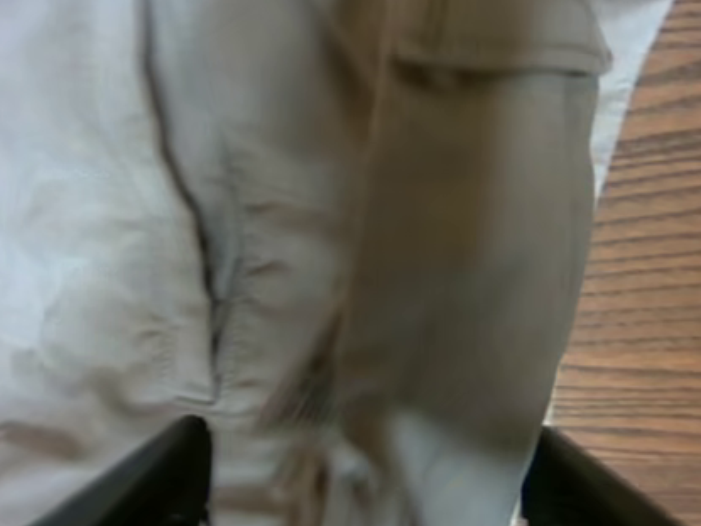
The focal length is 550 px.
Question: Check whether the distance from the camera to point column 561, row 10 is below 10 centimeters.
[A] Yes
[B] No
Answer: [B] No

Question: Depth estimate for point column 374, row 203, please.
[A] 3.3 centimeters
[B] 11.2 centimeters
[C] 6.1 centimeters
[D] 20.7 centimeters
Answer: [D] 20.7 centimeters

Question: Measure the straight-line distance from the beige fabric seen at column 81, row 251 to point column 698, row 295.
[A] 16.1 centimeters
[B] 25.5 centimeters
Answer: [B] 25.5 centimeters

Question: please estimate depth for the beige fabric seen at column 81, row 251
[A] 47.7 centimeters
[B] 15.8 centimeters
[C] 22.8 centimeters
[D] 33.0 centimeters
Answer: [C] 22.8 centimeters

